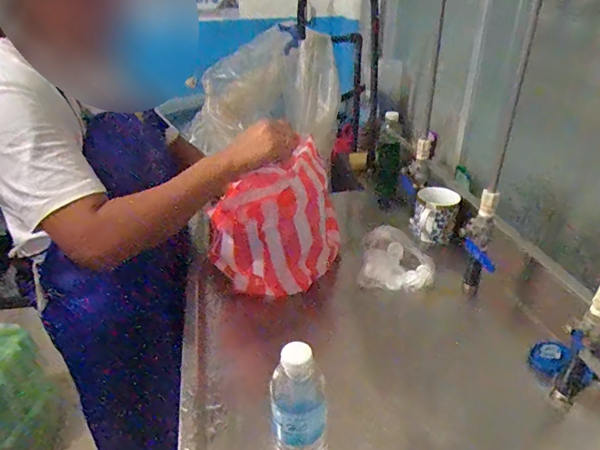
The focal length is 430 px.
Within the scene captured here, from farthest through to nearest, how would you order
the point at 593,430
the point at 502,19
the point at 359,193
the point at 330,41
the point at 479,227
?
the point at 359,193, the point at 330,41, the point at 502,19, the point at 479,227, the point at 593,430

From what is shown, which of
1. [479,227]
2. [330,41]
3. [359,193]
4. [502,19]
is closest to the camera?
[479,227]

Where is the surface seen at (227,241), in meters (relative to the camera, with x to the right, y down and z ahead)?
(-0.131, 0.029, 0.779)

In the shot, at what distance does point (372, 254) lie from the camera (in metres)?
0.905

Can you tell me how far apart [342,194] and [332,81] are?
1.353ft

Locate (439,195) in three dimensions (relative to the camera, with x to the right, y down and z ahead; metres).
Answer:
(0.295, -0.063, 0.911)

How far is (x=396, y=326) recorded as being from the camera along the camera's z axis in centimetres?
80.9

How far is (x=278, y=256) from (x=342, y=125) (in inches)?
26.35

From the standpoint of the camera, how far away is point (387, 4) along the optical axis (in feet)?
4.864

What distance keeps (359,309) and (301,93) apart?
62.7 cm

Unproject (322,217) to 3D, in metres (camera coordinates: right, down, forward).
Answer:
(0.042, -0.013, 0.803)

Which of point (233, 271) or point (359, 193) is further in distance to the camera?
point (359, 193)

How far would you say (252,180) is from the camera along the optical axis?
2.361 ft

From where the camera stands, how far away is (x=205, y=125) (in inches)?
51.45

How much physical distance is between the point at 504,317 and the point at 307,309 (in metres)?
0.359

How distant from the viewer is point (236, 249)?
790 millimetres

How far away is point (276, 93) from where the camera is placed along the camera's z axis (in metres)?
1.216

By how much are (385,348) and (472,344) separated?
0.154 m

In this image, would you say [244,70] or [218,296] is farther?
[244,70]

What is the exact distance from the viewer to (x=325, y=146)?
119.1cm

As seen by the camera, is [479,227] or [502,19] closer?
[479,227]

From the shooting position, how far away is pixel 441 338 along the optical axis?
2.602 feet

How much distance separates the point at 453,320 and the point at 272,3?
126.6cm
